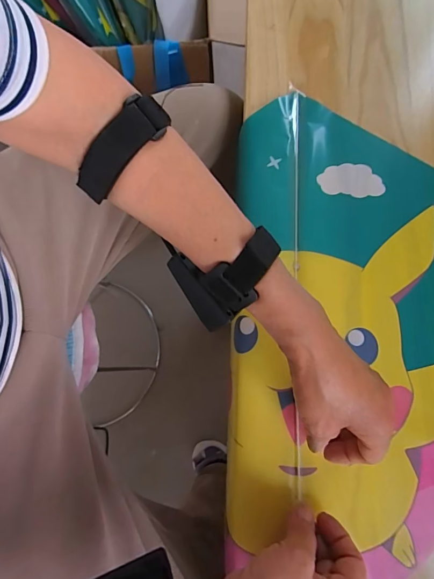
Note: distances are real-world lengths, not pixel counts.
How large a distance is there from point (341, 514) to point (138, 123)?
362mm

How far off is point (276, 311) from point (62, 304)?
25.1cm

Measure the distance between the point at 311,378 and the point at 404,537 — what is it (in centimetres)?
20.9

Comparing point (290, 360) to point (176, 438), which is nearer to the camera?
point (290, 360)

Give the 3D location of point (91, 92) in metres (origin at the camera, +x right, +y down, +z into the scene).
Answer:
(-0.070, -0.110, 0.210)

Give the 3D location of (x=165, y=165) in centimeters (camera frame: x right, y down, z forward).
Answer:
(-3.2, -7.6, 23.0)

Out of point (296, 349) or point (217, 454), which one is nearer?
point (296, 349)

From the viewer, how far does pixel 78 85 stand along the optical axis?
0.675 feet

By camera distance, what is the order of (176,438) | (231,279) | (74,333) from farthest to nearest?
(176,438)
(74,333)
(231,279)

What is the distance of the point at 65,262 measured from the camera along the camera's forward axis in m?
0.40

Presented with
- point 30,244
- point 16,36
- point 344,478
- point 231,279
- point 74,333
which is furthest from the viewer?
point 74,333

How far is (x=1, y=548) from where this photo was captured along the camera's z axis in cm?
32.6

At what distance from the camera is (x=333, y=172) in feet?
1.36

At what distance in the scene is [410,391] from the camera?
0.37 metres

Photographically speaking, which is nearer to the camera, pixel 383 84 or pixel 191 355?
pixel 383 84

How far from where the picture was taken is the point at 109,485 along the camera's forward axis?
38.2cm

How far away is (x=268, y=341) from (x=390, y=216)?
0.19 meters

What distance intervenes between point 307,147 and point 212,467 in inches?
23.75

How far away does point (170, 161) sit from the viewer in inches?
9.14

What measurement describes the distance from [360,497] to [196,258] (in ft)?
0.90

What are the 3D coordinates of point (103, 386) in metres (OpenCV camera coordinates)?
(-0.265, 0.228, 0.887)

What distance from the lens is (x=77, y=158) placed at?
0.24m

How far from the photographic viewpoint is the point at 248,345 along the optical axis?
14.93 inches
